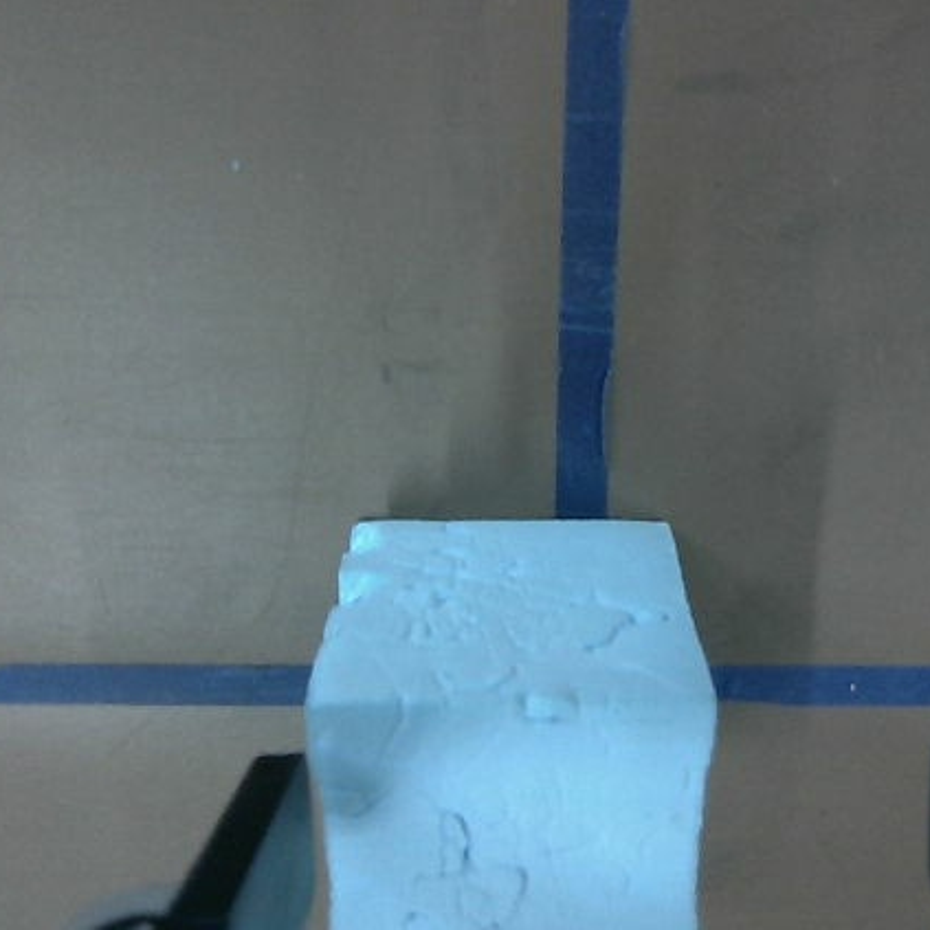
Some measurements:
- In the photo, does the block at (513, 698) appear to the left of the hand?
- Yes.
